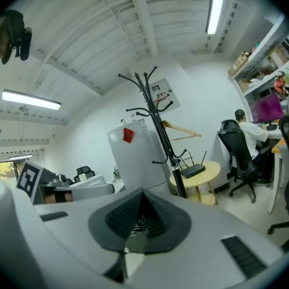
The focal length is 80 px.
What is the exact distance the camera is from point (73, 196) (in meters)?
0.097

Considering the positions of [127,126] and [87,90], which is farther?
[87,90]

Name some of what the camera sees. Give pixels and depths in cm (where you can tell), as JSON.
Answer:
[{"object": "hanger", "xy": [181, 131]}, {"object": "rack", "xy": [159, 130], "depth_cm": 53.6}]

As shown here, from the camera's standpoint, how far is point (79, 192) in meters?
0.107

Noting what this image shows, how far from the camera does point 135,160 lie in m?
1.013

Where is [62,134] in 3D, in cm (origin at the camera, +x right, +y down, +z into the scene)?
(-293.4, -34.0, 230.6)

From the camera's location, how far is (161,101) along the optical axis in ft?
4.156

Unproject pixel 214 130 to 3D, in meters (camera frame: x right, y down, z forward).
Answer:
(1.100, -0.221, 1.125)

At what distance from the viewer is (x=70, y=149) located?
215.7cm

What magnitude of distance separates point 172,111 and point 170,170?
2.983ft

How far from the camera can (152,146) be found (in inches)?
39.75

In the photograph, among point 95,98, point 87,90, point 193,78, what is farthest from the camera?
point 95,98

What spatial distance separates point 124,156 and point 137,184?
38.2cm

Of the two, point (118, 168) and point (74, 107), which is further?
point (74, 107)

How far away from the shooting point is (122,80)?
1.662m

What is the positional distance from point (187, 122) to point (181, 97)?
1.396 feet

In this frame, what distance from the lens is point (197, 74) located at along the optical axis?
1.135 metres

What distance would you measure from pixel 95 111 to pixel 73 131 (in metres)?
1.059
